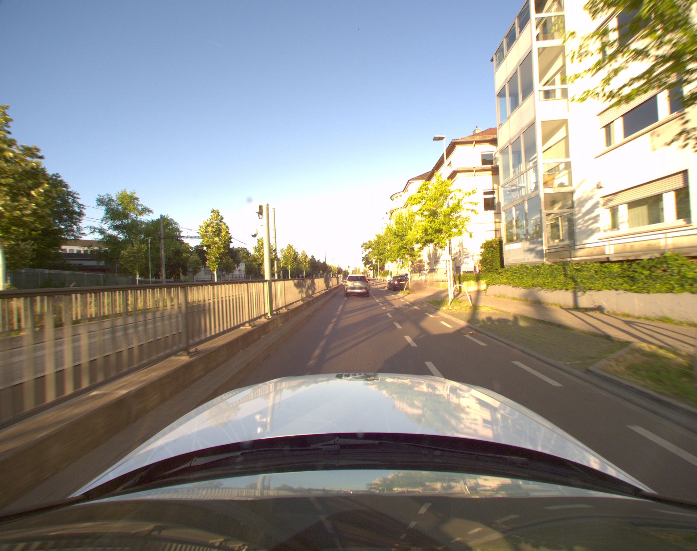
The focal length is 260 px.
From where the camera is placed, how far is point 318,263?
2260 inches

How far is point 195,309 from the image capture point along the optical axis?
153 inches

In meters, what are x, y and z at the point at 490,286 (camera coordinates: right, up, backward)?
(7.35, -0.64, -14.03)

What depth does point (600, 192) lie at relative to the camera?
31.4 feet

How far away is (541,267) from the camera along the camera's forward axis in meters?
10.7

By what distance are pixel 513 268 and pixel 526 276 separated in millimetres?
1499

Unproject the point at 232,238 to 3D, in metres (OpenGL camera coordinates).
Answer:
(-8.73, 2.53, -18.83)

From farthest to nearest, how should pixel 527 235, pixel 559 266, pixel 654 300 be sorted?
pixel 527 235
pixel 559 266
pixel 654 300

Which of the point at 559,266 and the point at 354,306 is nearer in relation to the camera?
the point at 559,266

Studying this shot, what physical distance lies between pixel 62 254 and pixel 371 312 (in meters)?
56.3

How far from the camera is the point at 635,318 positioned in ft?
21.3

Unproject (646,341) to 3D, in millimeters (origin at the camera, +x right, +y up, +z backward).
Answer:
(5249, -1191, -4666)

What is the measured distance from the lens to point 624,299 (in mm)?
6964

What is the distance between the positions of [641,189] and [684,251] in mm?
2394

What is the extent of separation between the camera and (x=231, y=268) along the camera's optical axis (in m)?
47.8

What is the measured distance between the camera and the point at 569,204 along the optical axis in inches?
436

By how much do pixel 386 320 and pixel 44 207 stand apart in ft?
34.3

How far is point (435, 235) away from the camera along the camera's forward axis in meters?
12.1

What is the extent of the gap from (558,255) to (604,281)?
8.88 feet

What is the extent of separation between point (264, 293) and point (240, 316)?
141 cm

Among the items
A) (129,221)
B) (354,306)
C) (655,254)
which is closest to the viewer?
(655,254)

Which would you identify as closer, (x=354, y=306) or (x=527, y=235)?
(x=354, y=306)

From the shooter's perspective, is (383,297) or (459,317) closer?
(459,317)
